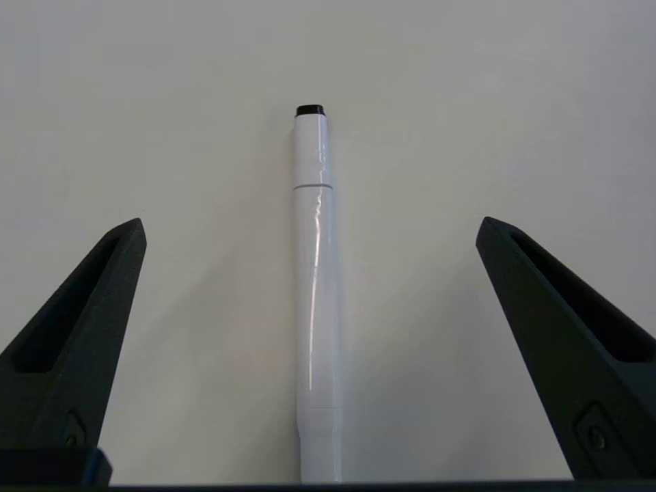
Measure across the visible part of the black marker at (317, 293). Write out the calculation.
Actual size ≈ 1.7 cm
Edges: (295, 294), (341, 293)
Apparent size = √((341 - 295)² + (294 - 293)²) = 46 px
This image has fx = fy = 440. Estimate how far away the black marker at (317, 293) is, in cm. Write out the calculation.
Distance from the camera = focal length × actual size / apparent size = 440 × 1.7 / 46 = 16.3 cm
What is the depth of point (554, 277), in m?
0.094
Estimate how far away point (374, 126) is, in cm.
18.9
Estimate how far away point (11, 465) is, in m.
0.058
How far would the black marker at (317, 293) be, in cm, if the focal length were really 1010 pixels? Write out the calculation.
Distance from the camera = focal length × actual size / apparent size = 1010 × 1.7 / 46 = 37.3 cm
